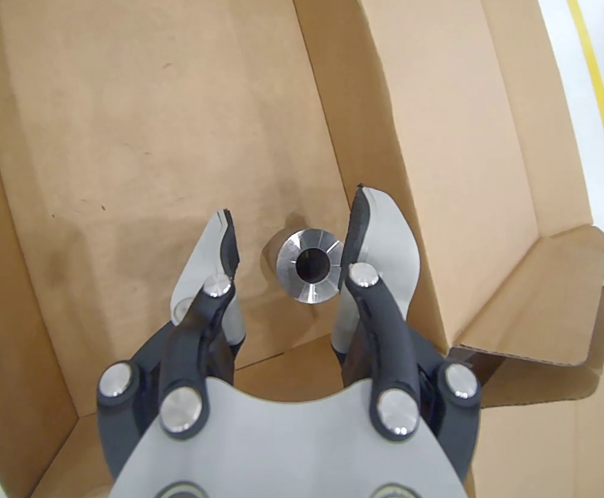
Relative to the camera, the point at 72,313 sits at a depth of 172 mm.
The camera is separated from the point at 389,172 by 149 mm.
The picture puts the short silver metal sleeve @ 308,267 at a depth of 151 mm.
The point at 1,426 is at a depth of 122 mm.
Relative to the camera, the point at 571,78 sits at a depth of 1026 mm.
